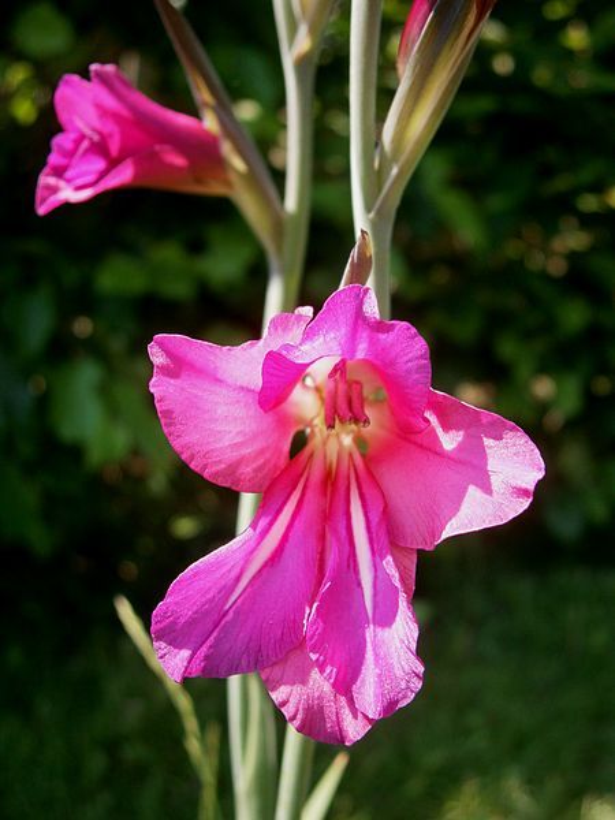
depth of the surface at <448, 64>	174 mm
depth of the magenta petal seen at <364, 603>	162 mm
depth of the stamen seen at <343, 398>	173 mm
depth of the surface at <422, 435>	166 mm
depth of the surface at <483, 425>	158 mm
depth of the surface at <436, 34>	172 mm
